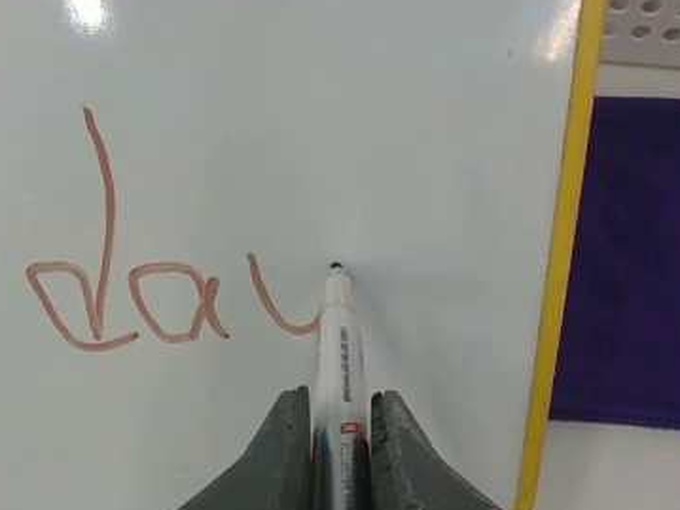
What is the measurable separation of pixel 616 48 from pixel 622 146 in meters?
0.07

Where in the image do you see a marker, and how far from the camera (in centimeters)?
[334,357], 15.5 centimeters

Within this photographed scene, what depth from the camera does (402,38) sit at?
0.665 feet

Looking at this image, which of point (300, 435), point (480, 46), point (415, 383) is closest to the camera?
point (300, 435)

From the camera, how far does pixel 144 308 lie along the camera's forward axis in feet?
0.75

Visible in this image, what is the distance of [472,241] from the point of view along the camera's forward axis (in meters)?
0.22

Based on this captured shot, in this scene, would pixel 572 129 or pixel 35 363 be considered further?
pixel 35 363

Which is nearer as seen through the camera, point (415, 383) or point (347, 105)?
point (347, 105)

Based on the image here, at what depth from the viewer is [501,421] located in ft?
0.78

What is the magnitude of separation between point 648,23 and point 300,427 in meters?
0.33

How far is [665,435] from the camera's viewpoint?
30.6 cm

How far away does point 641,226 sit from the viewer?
33.7 cm

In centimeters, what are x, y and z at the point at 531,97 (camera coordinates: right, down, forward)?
(4.8, -3.9, 20.7)

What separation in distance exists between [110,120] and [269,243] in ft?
0.17

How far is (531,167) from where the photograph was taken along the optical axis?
0.697 ft

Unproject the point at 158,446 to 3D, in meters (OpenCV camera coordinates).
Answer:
(-0.055, 0.058, 0.244)

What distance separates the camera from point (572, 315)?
1.043 feet

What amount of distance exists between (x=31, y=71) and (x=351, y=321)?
104 millimetres
